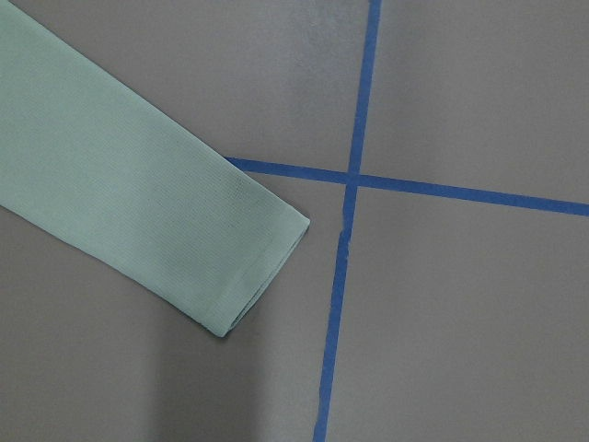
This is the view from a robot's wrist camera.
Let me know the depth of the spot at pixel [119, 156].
approximately 36.8 centimeters
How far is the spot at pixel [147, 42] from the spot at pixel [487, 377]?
approximately 40.8 centimeters
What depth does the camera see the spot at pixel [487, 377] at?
approximately 35.4 centimeters
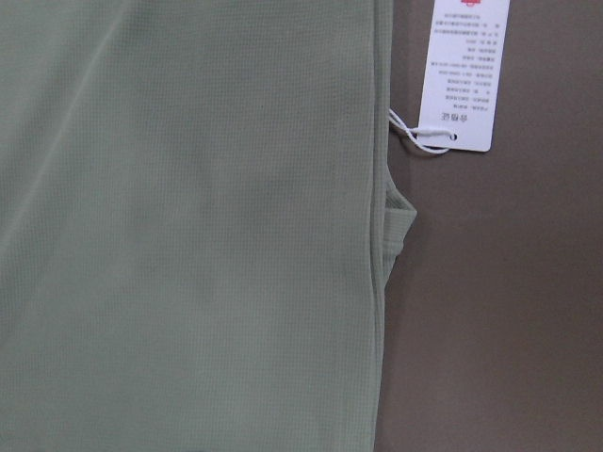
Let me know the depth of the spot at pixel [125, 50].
approximately 26.8 centimeters
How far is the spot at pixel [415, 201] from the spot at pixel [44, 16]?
approximately 25.9 centimeters
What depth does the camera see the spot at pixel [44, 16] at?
approximately 27.6 centimeters
